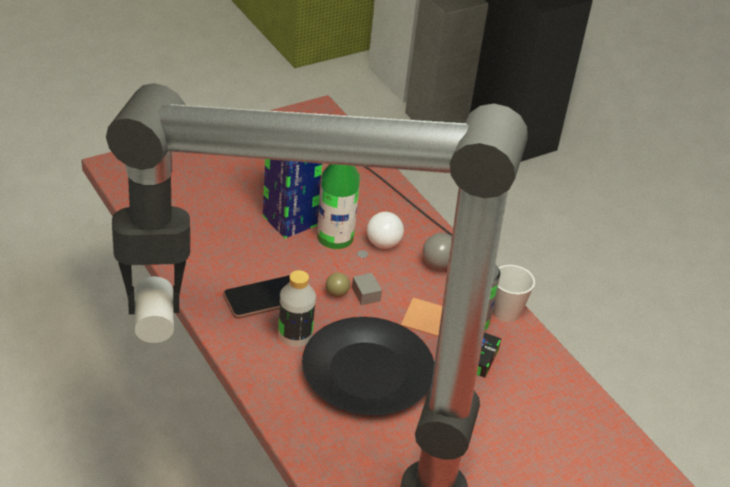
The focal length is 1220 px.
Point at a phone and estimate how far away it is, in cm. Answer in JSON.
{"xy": [255, 297], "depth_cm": 209.1}
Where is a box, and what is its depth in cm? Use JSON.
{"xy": [291, 195], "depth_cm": 216.4}
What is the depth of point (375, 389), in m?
1.961
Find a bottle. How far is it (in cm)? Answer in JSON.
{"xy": [296, 310], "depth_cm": 196.8}
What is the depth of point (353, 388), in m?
1.958
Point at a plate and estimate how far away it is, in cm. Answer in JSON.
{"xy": [368, 365], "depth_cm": 199.9}
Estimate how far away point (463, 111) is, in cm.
383.3
